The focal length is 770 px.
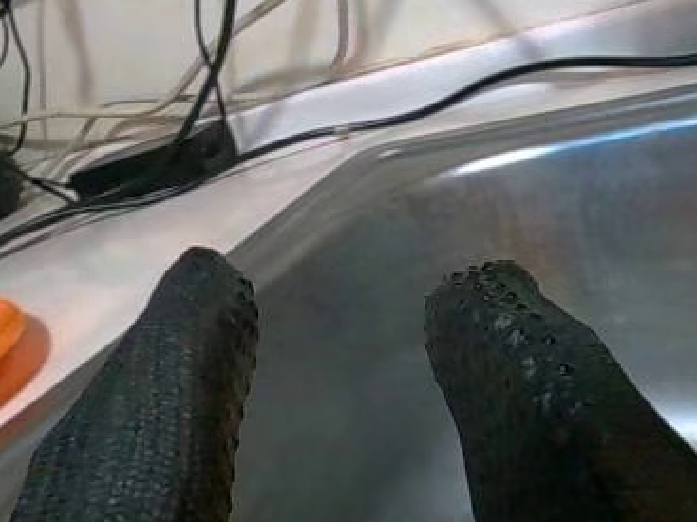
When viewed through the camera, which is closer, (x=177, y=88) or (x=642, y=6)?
(x=642, y=6)

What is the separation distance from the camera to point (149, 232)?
1.562 ft

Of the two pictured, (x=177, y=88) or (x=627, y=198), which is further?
(x=177, y=88)

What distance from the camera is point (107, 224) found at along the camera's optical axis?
1.778 ft

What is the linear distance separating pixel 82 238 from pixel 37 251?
4.2 centimetres

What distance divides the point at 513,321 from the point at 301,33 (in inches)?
19.53

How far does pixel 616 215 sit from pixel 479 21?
18.0 cm

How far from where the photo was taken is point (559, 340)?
3.07 inches

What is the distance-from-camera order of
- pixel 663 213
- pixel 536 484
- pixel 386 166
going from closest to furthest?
pixel 536 484 < pixel 663 213 < pixel 386 166

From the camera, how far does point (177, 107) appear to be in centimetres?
60.4

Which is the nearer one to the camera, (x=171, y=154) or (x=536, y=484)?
(x=536, y=484)

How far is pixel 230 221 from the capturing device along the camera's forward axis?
0.44 metres

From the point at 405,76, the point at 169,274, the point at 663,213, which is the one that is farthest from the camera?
the point at 405,76

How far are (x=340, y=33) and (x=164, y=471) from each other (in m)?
0.50

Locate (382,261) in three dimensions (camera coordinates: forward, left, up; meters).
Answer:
(0.384, -0.017, 0.000)

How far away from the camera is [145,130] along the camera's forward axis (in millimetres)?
637

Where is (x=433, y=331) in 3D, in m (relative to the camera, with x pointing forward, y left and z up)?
(0.104, -0.012, -0.010)

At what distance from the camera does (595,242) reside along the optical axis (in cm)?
38.3

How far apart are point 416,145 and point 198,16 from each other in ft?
0.75

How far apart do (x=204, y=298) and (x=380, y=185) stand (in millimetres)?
322

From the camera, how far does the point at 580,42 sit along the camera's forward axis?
45.3 cm

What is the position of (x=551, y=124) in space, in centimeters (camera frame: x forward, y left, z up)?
(39.3, -10.5, 7.1)

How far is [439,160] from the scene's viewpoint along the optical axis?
0.41 meters
